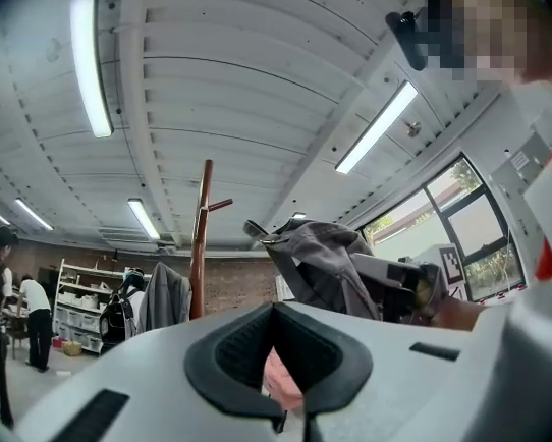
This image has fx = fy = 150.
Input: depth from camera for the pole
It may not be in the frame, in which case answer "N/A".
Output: It's about 0.34 m away.
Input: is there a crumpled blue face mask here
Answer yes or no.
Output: no
